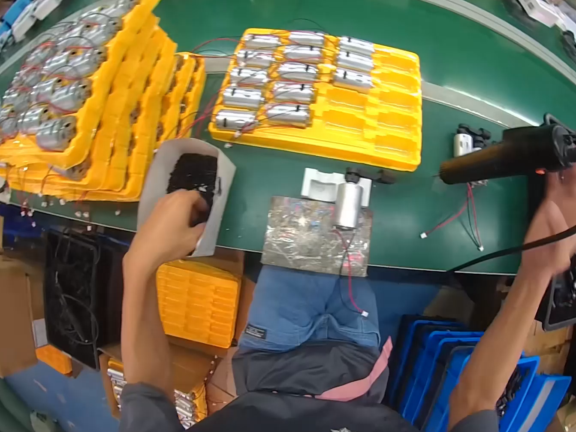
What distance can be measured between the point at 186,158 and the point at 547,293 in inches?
24.76

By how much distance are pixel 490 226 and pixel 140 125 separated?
600 millimetres

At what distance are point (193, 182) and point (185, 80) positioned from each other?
0.171m

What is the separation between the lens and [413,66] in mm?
378

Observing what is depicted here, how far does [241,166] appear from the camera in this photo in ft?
1.279

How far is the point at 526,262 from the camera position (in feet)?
0.652

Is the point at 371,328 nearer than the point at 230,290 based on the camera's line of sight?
Yes

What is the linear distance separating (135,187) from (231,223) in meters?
0.151

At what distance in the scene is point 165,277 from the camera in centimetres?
78.0

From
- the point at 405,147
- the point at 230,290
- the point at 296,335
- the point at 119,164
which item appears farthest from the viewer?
the point at 230,290

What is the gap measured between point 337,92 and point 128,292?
400 mm

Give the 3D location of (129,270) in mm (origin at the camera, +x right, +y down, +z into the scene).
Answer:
(-176, 58, 248)

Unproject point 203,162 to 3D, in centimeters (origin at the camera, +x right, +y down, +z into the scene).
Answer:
(-13.2, -8.2, 38.6)

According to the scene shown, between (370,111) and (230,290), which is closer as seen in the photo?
(370,111)

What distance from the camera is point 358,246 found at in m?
0.362

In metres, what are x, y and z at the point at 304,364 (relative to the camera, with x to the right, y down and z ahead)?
(0.025, 0.258, 0.406)

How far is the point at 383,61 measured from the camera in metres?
0.396

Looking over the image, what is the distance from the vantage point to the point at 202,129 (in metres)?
0.387

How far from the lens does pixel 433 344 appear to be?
707 mm

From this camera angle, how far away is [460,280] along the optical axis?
103.3cm

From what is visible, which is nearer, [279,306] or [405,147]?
[405,147]

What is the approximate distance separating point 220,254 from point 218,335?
282 mm

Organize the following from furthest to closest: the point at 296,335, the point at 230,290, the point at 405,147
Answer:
the point at 230,290 > the point at 296,335 > the point at 405,147
